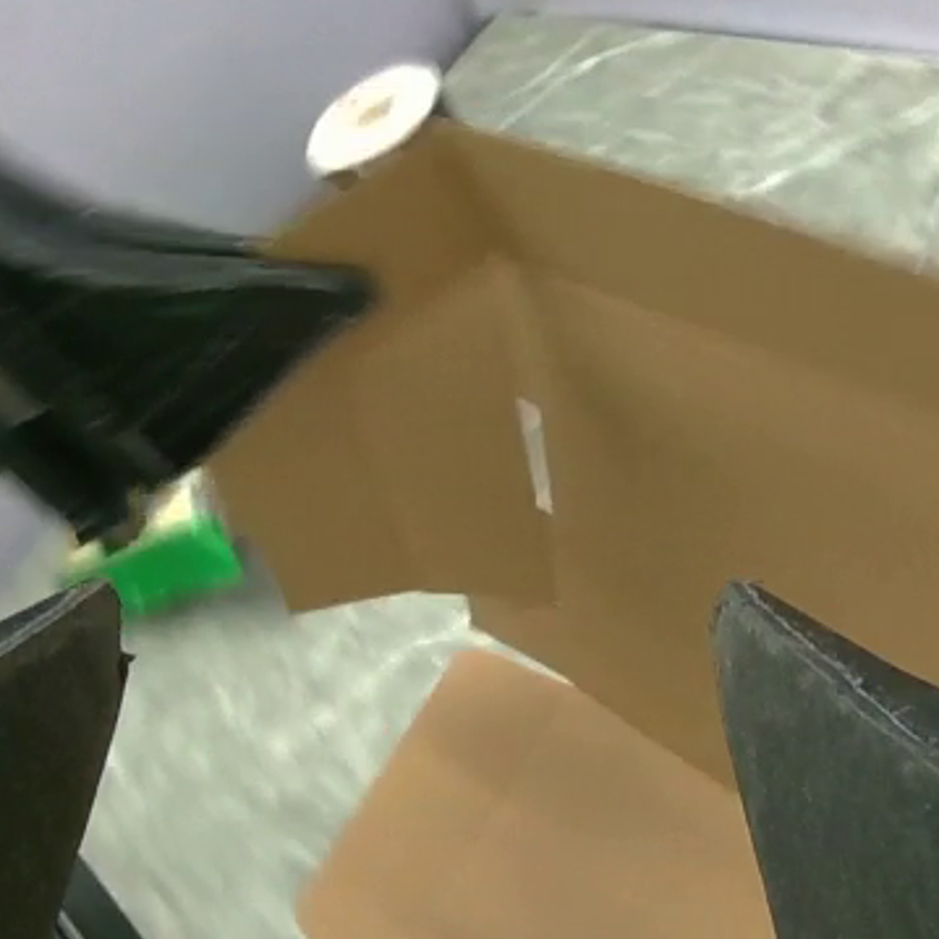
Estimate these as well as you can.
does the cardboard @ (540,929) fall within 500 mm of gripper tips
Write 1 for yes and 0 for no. 1
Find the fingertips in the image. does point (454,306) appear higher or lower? higher
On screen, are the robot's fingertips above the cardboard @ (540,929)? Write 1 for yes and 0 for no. 1
